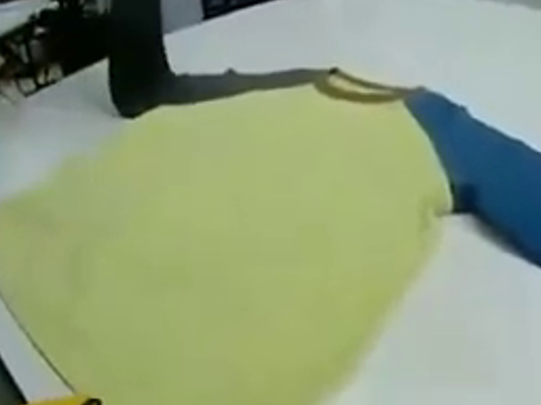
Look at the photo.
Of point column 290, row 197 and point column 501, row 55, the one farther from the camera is point column 501, row 55.
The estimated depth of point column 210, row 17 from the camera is 228 centimetres.
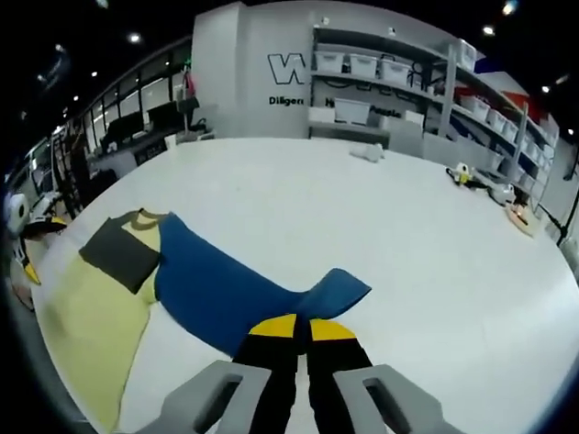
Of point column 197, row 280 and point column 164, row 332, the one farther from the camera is point column 197, row 280.
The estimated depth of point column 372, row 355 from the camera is 16 centimetres.
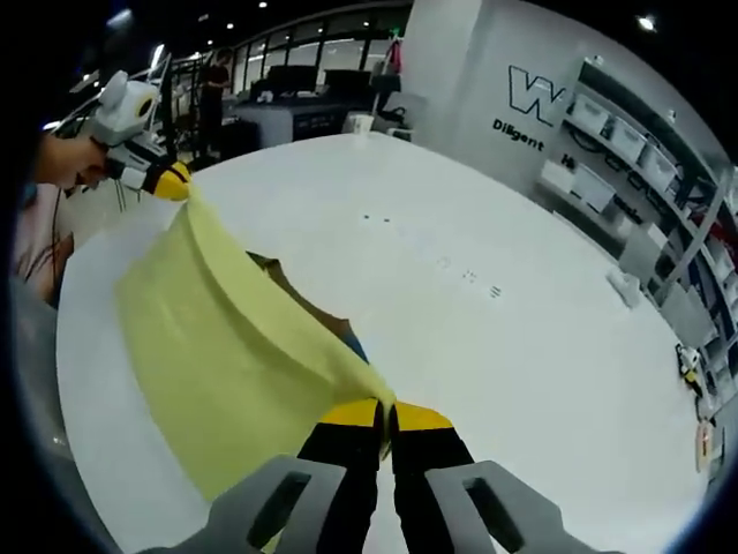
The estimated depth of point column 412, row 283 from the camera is 30 centimetres.
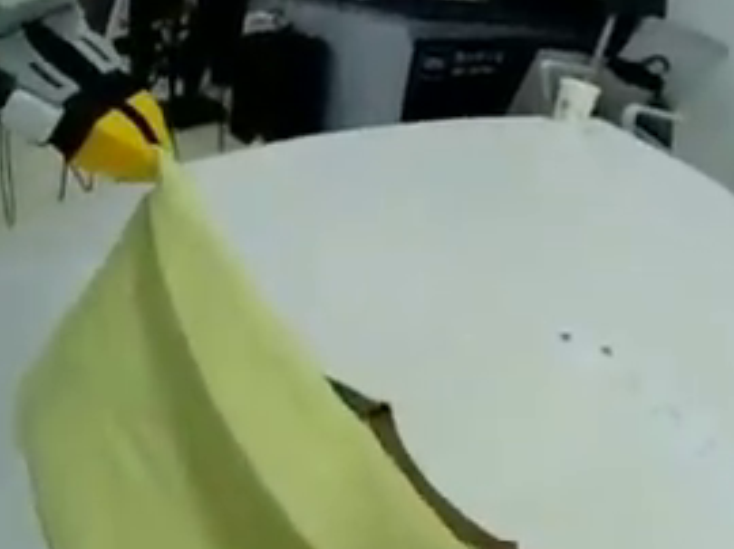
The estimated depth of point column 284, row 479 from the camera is 18 centimetres.
